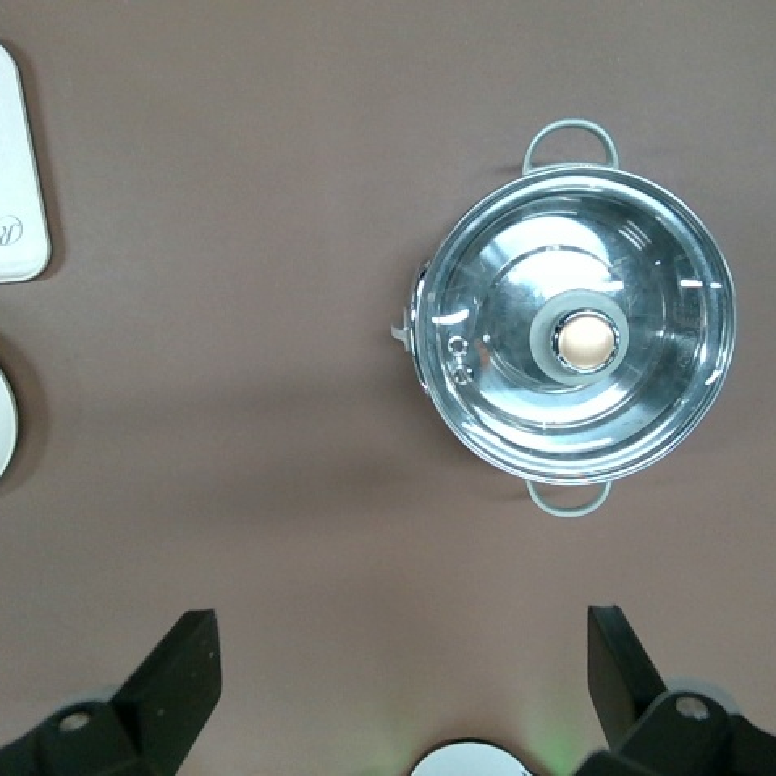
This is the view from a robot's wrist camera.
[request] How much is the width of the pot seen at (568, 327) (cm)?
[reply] 24.0
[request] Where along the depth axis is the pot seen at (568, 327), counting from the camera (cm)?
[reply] 42.3
